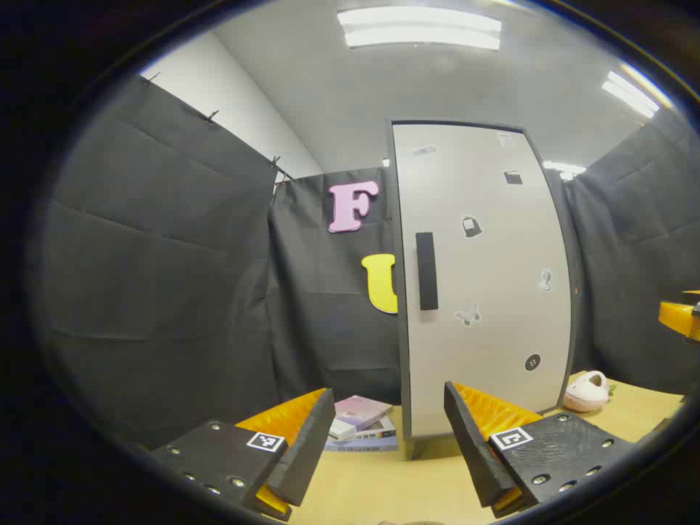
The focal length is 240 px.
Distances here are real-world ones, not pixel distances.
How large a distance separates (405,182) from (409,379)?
443 mm

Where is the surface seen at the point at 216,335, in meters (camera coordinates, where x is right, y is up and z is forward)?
(-0.546, -0.325, 0.787)

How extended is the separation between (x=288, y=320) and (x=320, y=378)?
1.149 feet

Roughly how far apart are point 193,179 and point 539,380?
1.33m

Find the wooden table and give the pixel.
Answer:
(383, 484)

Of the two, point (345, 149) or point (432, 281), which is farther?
point (345, 149)

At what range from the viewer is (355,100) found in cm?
195.9

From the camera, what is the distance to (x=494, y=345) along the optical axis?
34.2 cm

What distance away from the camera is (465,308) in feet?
1.22

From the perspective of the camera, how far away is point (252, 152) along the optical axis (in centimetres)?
116.3

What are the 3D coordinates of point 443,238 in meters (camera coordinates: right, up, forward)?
(0.171, 0.052, 0.402)

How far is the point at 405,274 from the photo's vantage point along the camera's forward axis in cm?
40.7

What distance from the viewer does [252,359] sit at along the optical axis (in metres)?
0.91

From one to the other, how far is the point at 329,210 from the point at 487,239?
1.04 meters

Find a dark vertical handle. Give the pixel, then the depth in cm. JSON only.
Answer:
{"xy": [426, 271], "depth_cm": 38.2}

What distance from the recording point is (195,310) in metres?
0.73

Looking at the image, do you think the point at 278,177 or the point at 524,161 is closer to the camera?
the point at 524,161

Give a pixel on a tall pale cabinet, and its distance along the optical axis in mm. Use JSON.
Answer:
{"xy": [482, 277], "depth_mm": 373}

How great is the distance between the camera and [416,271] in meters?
0.40

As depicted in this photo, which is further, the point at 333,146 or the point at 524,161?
the point at 333,146
